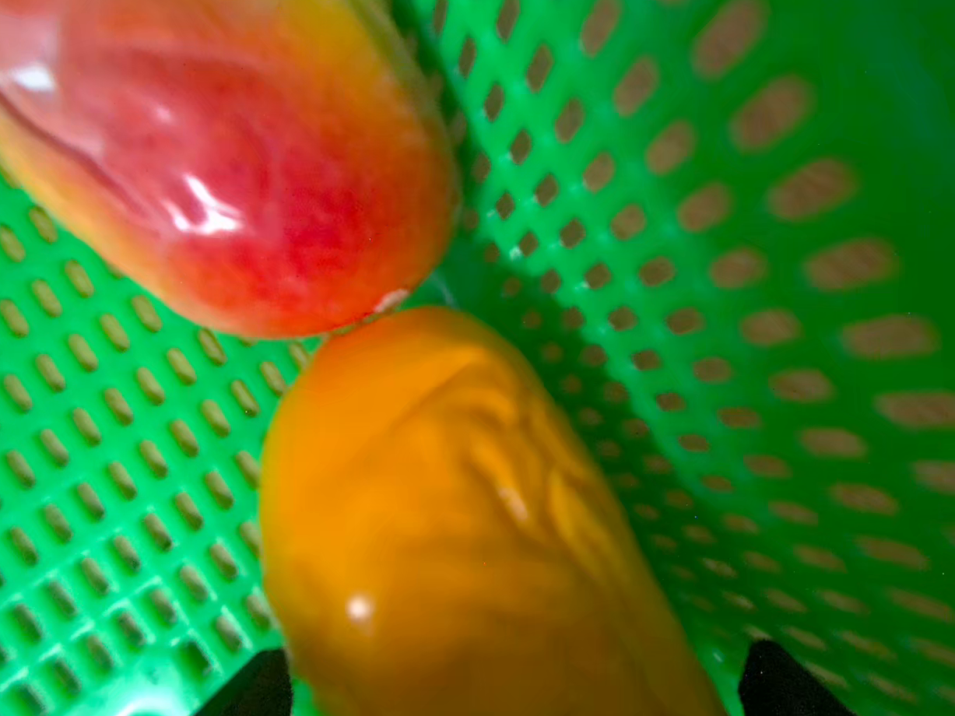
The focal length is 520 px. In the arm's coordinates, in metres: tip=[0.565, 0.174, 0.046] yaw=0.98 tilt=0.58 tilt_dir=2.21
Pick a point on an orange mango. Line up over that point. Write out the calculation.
Orange mango: pixel (475, 528)
Going straight down, the gripper lands at: (507, 674)
Error right in the image ≈ -0.008 m
Error up in the image ≈ 0.028 m
Image right, in the arm's axes = (cos(yaw), sin(yaw)) = (cos(0.98), sin(0.98)) = (0.557, 0.830)
Image up, in the arm's axes = (-sin(yaw), cos(yaw)) = (-0.830, 0.557)
Move = error right × image right + error up × image up = -0.008 × (0.557, 0.830) + 0.028 × (-0.830, 0.557) = (-0.028, 0.009) m
Target = tip + move = (0.565, 0.174) + (-0.028, 0.009) = (0.537, 0.183) m
Length of the move = √((-0.028)² + 0.009²) = 0.029 m
Lined up to begin with (within 0.02 m)? 0.029 ≥ 0.02, so no
